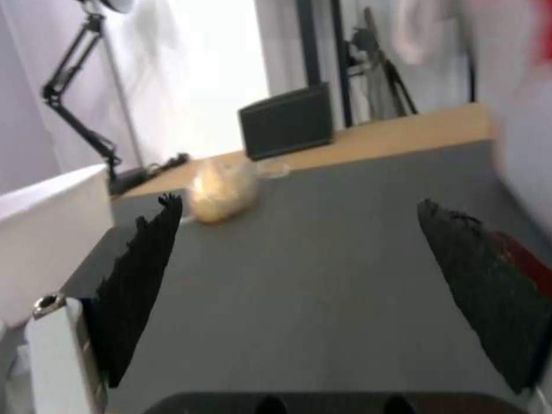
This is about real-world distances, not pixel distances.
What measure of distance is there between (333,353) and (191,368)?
0.114 m

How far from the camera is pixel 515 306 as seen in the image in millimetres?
77

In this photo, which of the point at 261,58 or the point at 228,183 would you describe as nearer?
the point at 228,183

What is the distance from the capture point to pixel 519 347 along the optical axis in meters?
0.076

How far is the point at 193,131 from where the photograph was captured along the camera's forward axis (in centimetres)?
91.8

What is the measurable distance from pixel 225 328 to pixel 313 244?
12.7cm

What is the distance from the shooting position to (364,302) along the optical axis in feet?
0.786

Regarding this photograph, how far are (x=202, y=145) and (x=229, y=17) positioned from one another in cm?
30.3

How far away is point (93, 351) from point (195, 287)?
0.255m

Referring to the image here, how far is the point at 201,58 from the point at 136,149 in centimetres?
37.8

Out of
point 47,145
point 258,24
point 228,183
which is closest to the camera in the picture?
point 228,183

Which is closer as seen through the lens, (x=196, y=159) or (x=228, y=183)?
(x=228, y=183)

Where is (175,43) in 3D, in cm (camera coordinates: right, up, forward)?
(-30.3, 36.9, 85.4)

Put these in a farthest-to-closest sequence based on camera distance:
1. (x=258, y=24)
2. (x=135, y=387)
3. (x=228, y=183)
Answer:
(x=258, y=24) > (x=228, y=183) > (x=135, y=387)

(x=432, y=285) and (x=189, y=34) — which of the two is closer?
(x=432, y=285)

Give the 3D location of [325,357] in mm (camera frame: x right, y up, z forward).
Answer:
(36, -82, 206)

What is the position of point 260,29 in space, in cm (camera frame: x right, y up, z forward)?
(-4.2, 35.8, 76.3)

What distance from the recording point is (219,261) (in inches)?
14.04

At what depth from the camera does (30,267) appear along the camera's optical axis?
0.977 feet

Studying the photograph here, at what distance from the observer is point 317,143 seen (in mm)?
628

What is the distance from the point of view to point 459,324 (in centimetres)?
19.6

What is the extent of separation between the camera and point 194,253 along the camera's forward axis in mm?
390

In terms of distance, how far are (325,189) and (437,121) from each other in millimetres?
326
